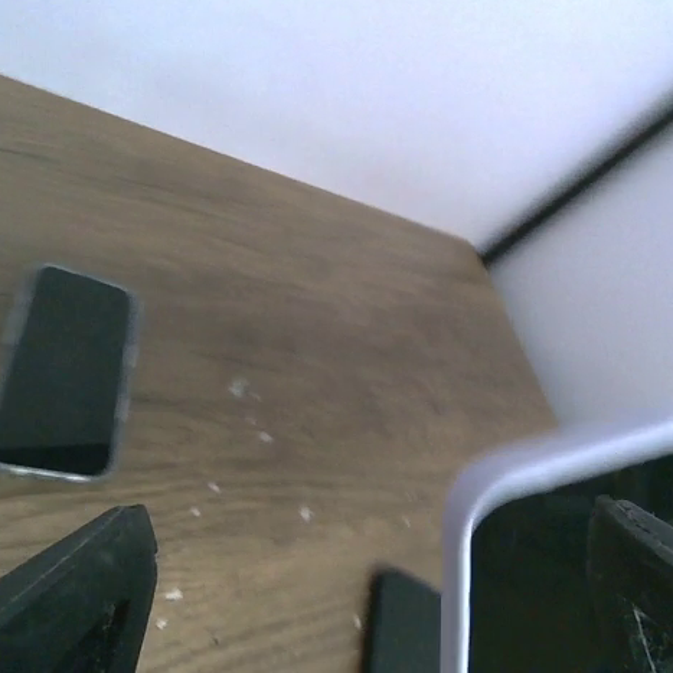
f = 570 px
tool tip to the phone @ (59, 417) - 310 millimetres
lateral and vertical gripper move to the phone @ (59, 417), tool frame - 188 millimetres left; 119 millimetres down
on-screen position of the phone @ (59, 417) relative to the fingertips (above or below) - above
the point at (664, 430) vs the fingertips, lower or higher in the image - higher
